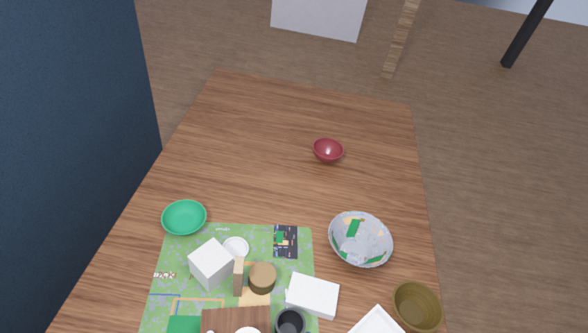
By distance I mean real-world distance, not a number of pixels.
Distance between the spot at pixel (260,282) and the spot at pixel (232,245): 122 mm
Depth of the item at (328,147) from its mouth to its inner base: 38 mm
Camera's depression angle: 45°
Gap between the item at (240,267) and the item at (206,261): 14 mm
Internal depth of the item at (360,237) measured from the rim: 62 mm
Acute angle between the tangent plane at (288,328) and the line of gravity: 90°
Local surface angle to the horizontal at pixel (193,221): 2°
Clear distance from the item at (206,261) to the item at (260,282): 33 mm
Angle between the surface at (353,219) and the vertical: 31°
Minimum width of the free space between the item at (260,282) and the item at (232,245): 35 mm
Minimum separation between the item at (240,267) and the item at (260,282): 9 mm
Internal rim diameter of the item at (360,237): 135 mm
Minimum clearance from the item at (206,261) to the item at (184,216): 55 mm
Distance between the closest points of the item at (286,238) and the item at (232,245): 54 mm
